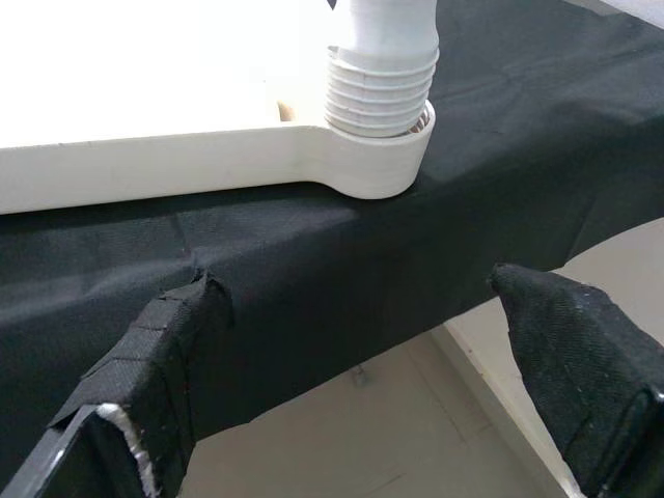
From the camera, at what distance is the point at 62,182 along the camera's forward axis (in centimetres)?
18.8

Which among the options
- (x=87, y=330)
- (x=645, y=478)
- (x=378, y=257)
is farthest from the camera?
(x=378, y=257)

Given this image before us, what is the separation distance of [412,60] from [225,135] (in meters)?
0.09

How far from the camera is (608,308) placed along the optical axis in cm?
7.6

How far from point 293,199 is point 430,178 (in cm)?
7.8

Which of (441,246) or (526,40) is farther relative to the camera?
(526,40)

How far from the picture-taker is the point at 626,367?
64 millimetres

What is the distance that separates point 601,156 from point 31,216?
13.35 inches

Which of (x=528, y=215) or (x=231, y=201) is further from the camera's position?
(x=528, y=215)

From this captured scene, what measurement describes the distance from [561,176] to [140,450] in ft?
0.94

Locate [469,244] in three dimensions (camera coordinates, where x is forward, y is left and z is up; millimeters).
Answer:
(262, -82, 2)

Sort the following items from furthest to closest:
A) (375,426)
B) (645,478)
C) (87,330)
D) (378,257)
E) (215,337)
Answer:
(375,426) > (378,257) > (87,330) > (215,337) > (645,478)

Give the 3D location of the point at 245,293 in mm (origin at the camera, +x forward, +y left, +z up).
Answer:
(199, 43, -21)

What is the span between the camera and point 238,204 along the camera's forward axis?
0.22 m

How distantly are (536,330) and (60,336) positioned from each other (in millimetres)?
179

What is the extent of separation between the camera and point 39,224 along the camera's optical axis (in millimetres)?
199

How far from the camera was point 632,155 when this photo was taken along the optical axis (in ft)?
0.98

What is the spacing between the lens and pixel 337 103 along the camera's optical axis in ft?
0.62

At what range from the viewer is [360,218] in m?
0.22

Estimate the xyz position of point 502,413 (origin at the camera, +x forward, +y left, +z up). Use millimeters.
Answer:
(810, -317, -318)

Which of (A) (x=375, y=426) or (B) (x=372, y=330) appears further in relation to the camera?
(A) (x=375, y=426)

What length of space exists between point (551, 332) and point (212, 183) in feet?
0.57

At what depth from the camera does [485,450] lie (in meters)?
0.80
